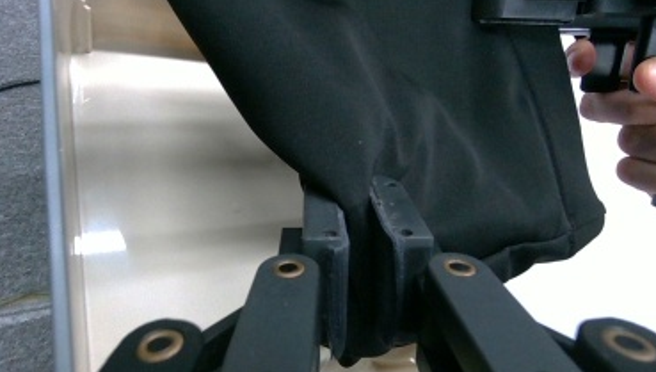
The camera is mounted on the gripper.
**depth check: point (x=436, y=38) vs point (x=192, y=141), which is farther
Answer in JSON.**
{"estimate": "point (x=192, y=141)"}

**How do point (x=482, y=25) and point (x=368, y=250) compare, which is closer to the camera? Answer in JSON.**
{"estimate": "point (x=368, y=250)"}

**Can you tell how far point (x=392, y=218) is from the camera? (in cm) Answer in JSON.**
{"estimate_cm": 8.6}

**How distant is point (x=134, y=4) from point (x=436, y=38)? (in cm) Answer in JSON.**
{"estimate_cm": 18.0}

**Work out how far point (x=134, y=4) is from the camera's viewpoint. (in cm) Answer in JSON.**
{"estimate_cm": 22.5}

**What's the camera's distance to point (x=0, y=146)? (in cm) Answer in JSON.**
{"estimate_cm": 78.0}

